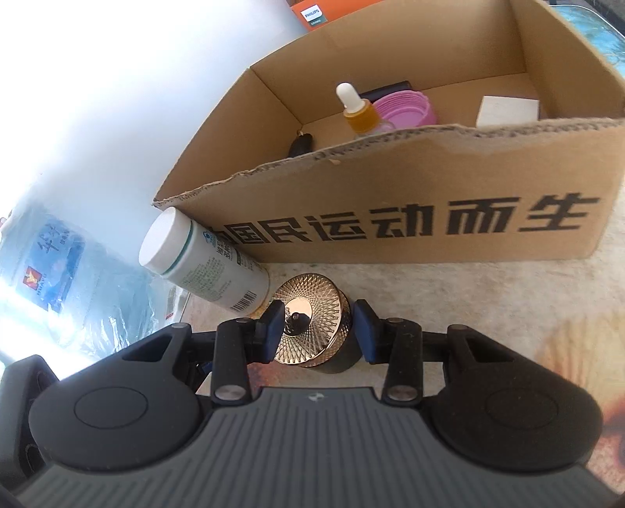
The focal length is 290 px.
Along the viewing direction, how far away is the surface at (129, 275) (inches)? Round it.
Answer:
21 inches
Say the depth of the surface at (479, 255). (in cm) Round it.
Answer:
16 centimeters
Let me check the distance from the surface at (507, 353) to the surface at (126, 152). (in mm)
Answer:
928 millimeters
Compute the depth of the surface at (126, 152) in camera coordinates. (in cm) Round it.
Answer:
70 centimeters
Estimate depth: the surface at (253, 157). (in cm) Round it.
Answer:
32 centimeters
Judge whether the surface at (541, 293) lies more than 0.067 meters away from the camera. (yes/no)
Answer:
Yes
